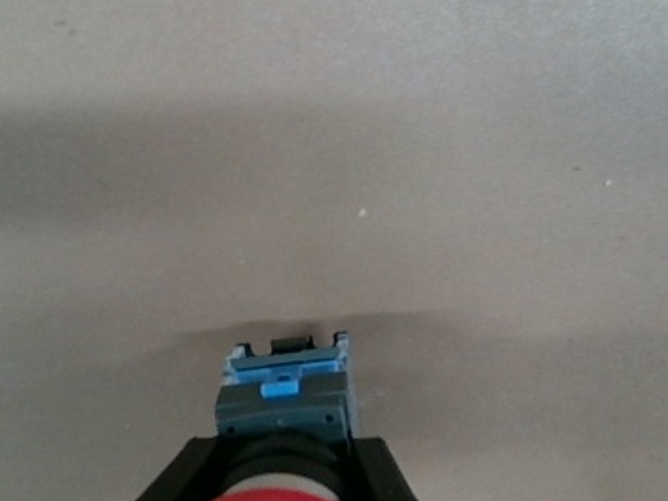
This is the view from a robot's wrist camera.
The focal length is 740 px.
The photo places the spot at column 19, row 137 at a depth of 19 centimeters.
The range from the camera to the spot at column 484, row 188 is 20 centimeters.
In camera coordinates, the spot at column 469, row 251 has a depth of 20 centimeters.
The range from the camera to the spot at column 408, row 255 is 20 centimeters.
